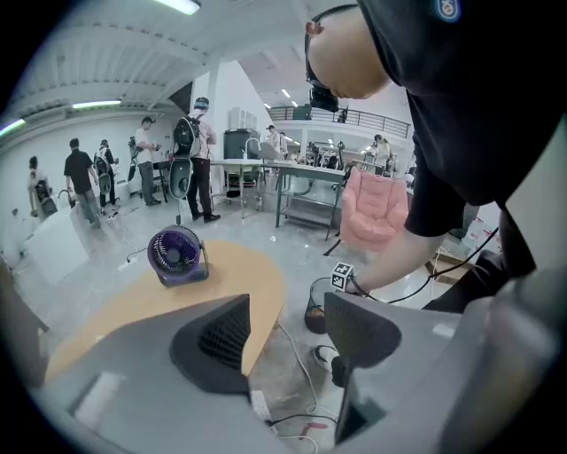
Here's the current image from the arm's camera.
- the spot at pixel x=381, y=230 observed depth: 945mm
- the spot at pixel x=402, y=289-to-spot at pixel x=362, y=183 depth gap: 377mm
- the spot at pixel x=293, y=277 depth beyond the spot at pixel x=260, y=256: 492mm
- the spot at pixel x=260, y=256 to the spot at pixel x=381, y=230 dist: 982mm
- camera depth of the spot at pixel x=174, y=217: 1684mm
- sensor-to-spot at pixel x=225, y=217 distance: 1832mm
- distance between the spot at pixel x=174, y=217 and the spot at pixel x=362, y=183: 2546mm
